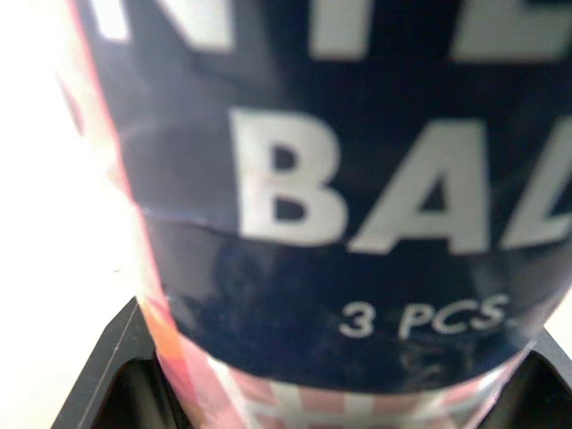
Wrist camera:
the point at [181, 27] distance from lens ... 1.3 inches.
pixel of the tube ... [357, 223]
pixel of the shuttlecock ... No shuttlecock visible.
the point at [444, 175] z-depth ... 1.4 inches.
